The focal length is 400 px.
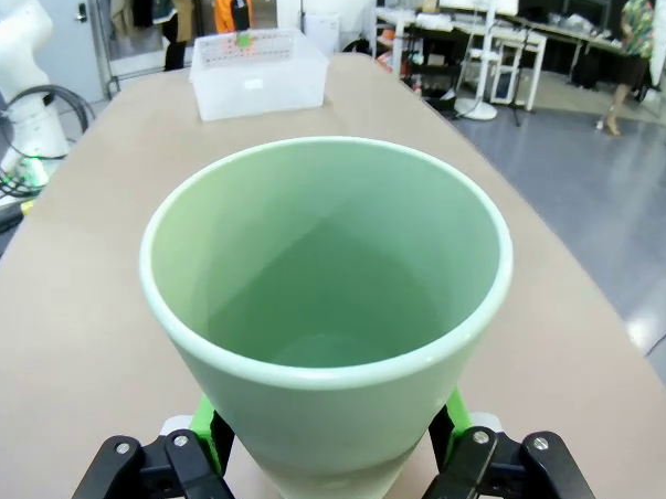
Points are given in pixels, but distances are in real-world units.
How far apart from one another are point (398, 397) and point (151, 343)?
0.25m

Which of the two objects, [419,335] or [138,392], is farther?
[138,392]

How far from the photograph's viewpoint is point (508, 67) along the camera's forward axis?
2900mm

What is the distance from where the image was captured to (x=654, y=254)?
171.7 centimetres

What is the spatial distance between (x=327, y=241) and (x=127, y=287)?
0.810 ft

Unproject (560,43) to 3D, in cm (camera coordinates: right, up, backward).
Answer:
(279.5, 257.7, -394.5)

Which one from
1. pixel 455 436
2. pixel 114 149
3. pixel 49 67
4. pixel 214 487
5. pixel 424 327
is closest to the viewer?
pixel 214 487

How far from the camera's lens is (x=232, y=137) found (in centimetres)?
53.1

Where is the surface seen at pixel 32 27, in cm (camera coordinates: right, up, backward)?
(-61.1, 46.2, -55.8)

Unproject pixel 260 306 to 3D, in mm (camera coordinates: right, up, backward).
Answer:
(-28, -21, -149)

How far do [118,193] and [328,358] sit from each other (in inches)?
15.13

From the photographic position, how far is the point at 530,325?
28.4 cm

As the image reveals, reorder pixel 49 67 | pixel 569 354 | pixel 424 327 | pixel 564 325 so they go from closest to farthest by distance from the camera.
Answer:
pixel 424 327
pixel 569 354
pixel 564 325
pixel 49 67

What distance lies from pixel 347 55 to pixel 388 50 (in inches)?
99.06

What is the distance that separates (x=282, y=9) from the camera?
3.43 meters

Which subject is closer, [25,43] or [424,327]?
[424,327]

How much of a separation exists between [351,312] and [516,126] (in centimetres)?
319.8

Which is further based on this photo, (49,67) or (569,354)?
(49,67)

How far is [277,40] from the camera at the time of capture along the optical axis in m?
0.76

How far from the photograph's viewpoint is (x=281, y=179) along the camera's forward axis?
0.13 m

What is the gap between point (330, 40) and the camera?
358.6 cm

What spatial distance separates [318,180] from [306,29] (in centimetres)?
395.7

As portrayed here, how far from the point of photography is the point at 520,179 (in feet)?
7.22
